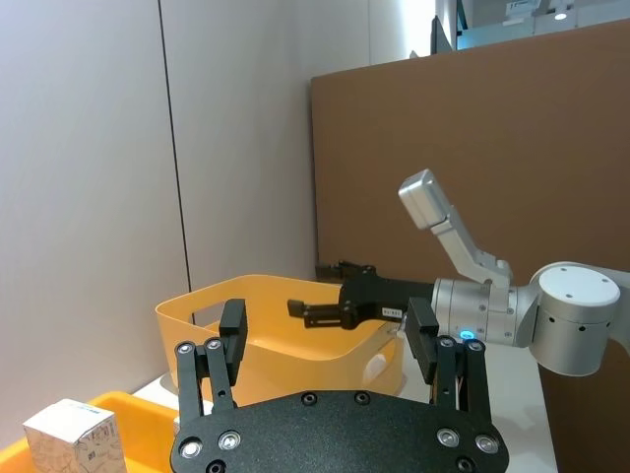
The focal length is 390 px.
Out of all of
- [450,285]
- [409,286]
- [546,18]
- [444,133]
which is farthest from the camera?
[546,18]

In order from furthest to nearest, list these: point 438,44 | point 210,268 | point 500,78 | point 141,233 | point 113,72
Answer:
point 438,44 → point 500,78 → point 210,268 → point 141,233 → point 113,72

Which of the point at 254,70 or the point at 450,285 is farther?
the point at 254,70

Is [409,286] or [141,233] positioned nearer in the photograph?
[409,286]

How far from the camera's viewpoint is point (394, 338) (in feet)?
1.519

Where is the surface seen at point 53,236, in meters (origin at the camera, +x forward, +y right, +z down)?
(0.423, -0.287, -0.003)

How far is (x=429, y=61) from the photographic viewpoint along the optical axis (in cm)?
77.5

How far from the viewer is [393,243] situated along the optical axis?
0.903 meters

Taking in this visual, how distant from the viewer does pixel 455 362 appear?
155 millimetres

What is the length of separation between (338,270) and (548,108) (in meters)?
0.530

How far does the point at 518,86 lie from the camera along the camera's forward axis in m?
0.710

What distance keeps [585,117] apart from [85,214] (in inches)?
31.34

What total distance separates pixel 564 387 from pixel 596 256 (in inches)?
10.16

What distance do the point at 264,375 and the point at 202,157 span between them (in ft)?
1.240

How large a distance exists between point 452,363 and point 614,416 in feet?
2.602

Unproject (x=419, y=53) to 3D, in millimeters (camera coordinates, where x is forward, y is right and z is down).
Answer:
(1943, 533, -931)

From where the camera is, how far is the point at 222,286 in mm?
613

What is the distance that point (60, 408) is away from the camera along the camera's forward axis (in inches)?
12.40

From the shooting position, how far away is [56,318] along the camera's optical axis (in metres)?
0.430

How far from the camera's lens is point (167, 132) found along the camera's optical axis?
55.7 cm

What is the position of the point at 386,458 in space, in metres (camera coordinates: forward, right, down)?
(0.117, 0.022, 0.067)

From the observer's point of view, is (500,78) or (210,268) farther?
(500,78)

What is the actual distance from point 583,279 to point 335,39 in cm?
93.0
